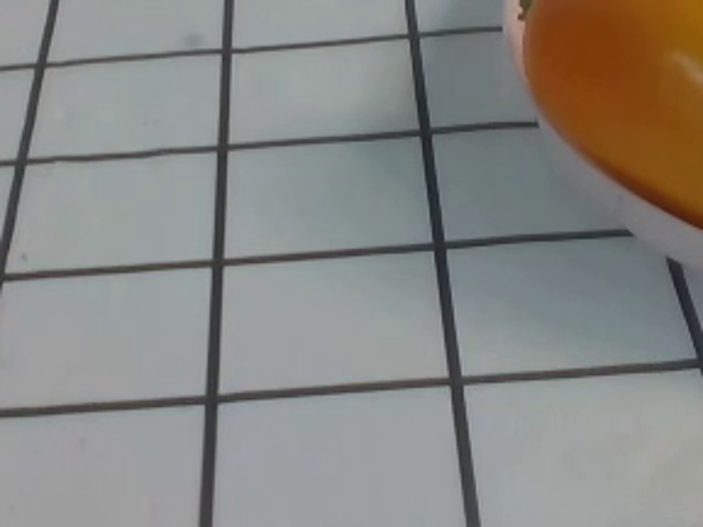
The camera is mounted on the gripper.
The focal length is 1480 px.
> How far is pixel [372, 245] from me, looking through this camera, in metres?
0.312 metres
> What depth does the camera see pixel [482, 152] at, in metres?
0.331 metres
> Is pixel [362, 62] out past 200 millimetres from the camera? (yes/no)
yes
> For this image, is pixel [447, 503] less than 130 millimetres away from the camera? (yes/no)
no
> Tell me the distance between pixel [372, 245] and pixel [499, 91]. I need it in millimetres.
59 millimetres
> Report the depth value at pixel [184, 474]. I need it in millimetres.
271 millimetres
